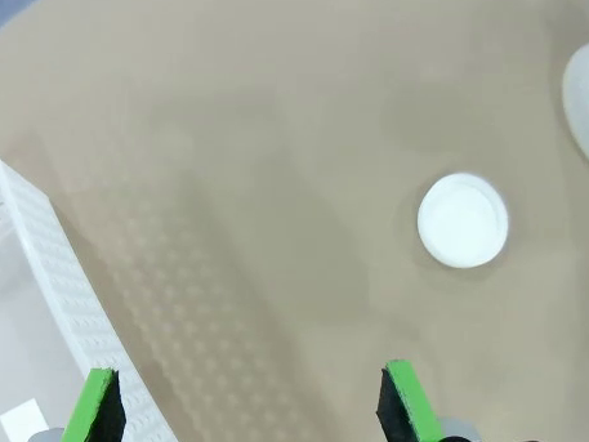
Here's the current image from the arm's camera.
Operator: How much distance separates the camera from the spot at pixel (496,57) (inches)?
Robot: I'd say 12 in.
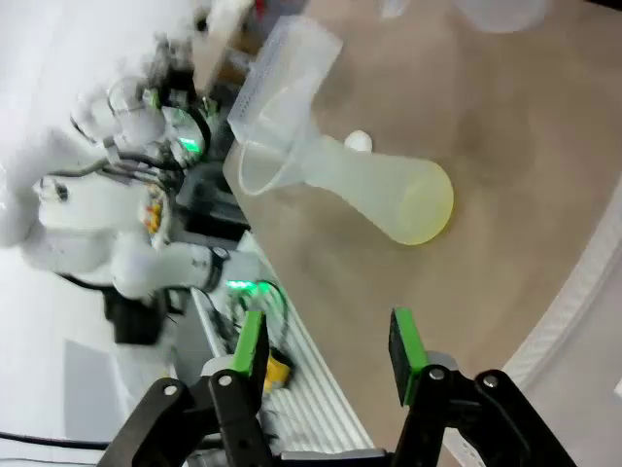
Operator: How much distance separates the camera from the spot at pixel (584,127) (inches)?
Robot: I'd say 10 in.
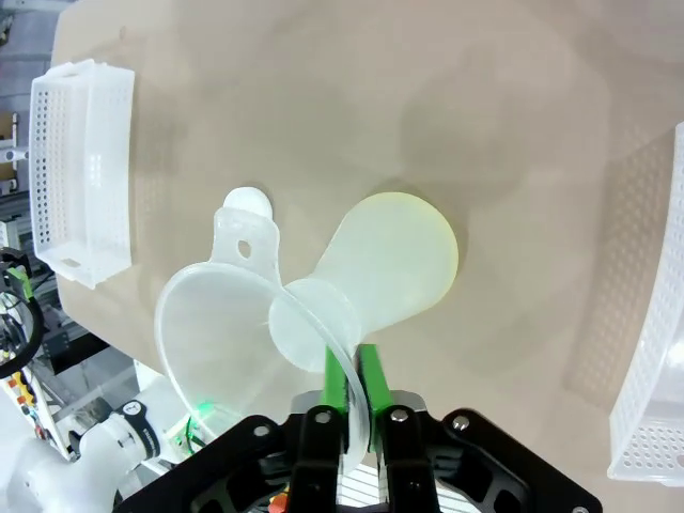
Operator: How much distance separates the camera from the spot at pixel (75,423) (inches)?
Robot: I'd say 86 in.
